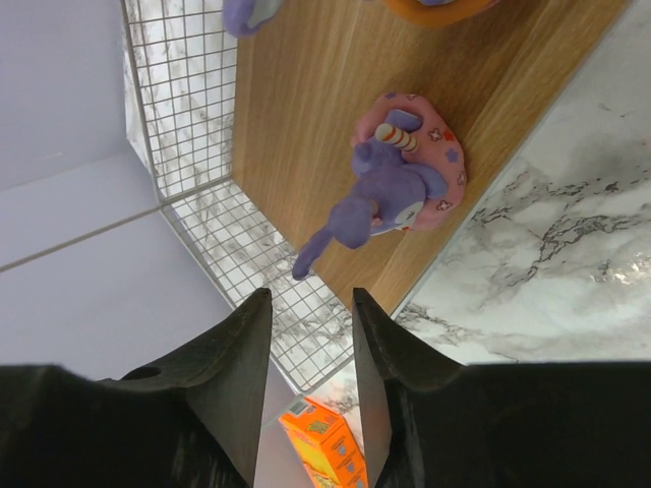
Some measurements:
**Question:** Is pixel column 426, row 371 nearer than 3 centimetres to the camera or not?
**Answer:** no

**Question:** What is the distance between the camera and pixel column 98, row 224 in centimetres? Number only.
**Answer:** 57

**Question:** How far is the pink-purple toy at column 407, row 172 from where the picture was taken in centimetres? Number only. If it isn't there, say "N/A".
**Answer:** 16

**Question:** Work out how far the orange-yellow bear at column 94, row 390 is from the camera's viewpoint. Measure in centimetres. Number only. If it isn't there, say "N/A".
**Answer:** N/A

